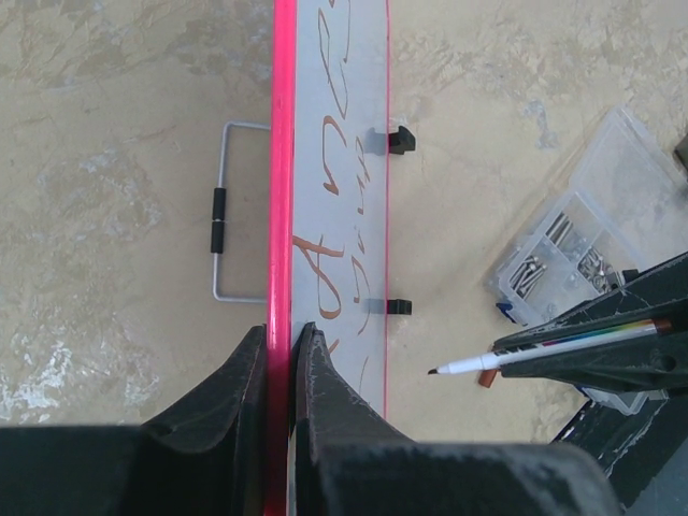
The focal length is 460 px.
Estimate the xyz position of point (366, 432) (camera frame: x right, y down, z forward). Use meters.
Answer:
(0.003, 0.028, 0.075)

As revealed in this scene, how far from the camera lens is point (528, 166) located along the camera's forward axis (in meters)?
0.50

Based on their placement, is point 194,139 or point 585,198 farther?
point 585,198

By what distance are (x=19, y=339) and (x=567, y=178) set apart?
1.766 feet

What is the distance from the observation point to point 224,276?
1.258 feet

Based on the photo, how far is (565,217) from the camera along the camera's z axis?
472mm

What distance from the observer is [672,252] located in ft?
1.83

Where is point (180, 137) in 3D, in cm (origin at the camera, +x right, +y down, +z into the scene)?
(-13.8, -10.1, 37.7)

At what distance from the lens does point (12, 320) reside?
32.7cm

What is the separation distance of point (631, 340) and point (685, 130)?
0.46 m

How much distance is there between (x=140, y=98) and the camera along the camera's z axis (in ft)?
1.21

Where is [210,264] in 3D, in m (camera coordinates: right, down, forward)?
(-0.113, 0.006, 0.380)

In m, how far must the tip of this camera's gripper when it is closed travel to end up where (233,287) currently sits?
0.25

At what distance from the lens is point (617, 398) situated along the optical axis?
18.46 inches

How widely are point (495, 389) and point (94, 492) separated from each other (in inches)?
19.03

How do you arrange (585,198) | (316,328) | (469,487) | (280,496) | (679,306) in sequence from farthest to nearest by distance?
(585,198), (679,306), (316,328), (280,496), (469,487)

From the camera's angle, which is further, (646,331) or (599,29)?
(599,29)

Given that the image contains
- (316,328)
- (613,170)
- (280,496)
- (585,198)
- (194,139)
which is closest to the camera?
(280,496)

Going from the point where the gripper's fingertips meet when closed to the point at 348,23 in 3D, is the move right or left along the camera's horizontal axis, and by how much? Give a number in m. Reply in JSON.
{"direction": "right", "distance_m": 0.021}

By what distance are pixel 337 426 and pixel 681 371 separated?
227 mm

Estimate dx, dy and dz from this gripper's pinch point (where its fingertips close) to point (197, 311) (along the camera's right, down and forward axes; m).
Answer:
(-0.103, 0.019, 0.227)

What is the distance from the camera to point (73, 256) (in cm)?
34.5

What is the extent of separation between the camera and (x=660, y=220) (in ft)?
1.82

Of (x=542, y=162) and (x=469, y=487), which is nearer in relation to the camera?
(x=469, y=487)

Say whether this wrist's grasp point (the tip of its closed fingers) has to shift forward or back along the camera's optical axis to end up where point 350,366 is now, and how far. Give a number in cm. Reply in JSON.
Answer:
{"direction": "forward", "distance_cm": 7.9}

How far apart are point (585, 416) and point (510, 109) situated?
332 mm
